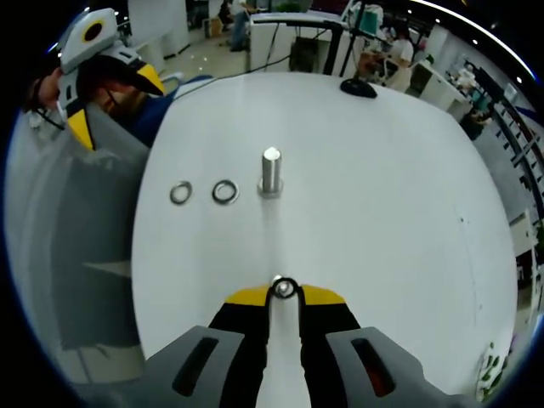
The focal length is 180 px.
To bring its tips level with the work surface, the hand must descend 0.059 m.
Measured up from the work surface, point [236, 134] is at 0.000 m.
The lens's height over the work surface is 0.198 m.
